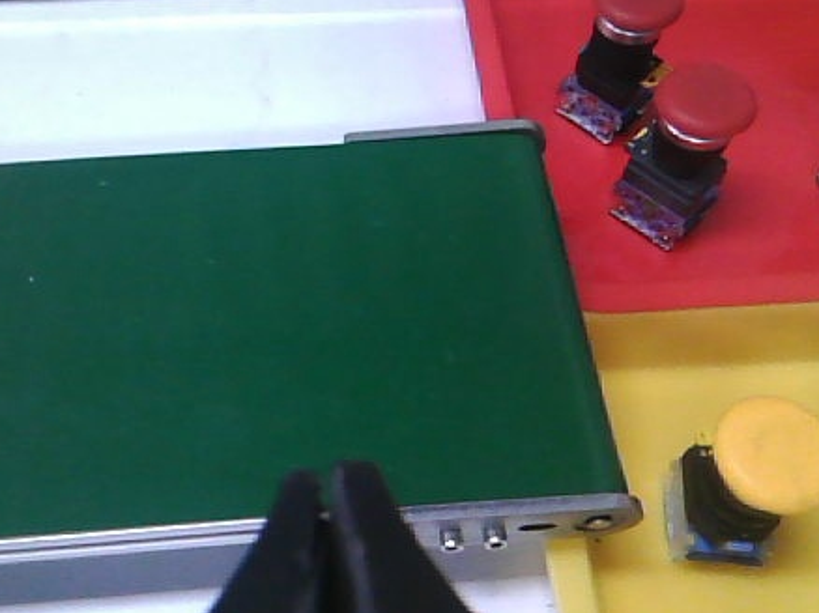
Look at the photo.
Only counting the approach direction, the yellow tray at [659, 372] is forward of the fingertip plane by 24cm.
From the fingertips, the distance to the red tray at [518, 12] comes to 43cm.
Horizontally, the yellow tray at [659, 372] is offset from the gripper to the right.
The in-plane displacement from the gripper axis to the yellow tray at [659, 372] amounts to 13cm right and 9cm down.
